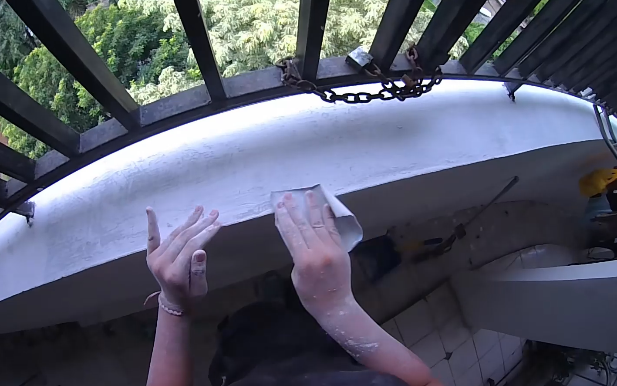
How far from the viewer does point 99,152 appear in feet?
0.951

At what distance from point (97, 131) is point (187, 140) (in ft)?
0.489

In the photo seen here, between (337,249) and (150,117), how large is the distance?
0.962ft

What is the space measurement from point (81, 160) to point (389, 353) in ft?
1.705

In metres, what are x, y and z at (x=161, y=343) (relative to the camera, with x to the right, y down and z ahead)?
(-0.212, 0.217, 0.301)

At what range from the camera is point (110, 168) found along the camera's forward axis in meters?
0.367

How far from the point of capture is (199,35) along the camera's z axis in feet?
0.651

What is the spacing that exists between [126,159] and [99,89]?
0.678 ft

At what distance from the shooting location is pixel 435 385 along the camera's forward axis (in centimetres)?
28.8

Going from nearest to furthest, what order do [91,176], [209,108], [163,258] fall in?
[163,258] → [209,108] → [91,176]

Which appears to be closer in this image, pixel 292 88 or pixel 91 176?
pixel 292 88

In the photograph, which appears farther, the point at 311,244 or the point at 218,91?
the point at 311,244

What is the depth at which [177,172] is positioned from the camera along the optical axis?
1.228ft

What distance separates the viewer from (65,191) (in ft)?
1.134

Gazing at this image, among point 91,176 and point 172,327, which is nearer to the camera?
point 172,327

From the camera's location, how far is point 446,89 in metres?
0.474

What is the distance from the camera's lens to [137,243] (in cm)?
33.2

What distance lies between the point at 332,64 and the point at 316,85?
44 mm

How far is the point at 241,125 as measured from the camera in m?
0.404

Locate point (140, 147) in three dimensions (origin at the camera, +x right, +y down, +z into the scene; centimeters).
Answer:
(-27.9, -8.3, 38.3)

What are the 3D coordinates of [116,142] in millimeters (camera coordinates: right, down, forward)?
(-261, -76, 296)

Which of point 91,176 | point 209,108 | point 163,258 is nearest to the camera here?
point 163,258

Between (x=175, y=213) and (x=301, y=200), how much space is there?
18.2 cm
